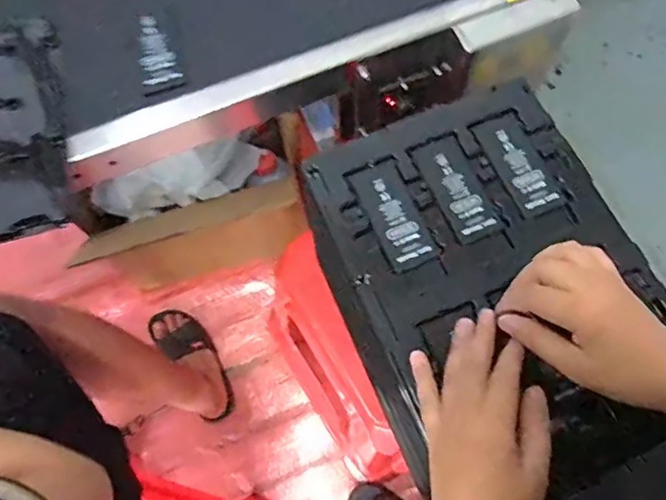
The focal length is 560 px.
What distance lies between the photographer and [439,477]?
38.2 centimetres

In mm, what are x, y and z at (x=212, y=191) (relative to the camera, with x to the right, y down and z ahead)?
(-205, -100, 941)

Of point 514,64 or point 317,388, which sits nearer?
point 317,388

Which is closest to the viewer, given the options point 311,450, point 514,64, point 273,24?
point 273,24

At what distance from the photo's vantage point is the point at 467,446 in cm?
37.9

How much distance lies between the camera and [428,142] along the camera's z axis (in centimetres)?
50.6

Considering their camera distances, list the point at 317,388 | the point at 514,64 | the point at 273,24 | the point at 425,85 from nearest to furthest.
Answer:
the point at 425,85
the point at 273,24
the point at 317,388
the point at 514,64

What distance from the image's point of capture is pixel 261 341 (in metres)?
1.17

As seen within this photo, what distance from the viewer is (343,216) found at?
48.5cm

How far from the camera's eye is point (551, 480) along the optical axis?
0.36m

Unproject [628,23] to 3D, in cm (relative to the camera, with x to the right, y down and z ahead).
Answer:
(73.2, -56.1, 136.3)

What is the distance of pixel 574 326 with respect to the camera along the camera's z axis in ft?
1.24

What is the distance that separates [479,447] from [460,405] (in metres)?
0.03

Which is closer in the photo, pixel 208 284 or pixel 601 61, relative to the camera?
pixel 208 284

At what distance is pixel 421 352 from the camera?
1.421 ft

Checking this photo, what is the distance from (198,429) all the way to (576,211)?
900 millimetres

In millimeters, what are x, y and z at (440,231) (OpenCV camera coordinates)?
(93, -16, 481)

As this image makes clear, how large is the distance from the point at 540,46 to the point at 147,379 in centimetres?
118.9

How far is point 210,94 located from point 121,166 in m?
0.11

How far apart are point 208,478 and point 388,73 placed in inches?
34.41

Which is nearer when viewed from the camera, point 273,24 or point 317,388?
point 273,24

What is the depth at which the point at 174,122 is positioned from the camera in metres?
0.53

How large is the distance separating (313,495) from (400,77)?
0.85m
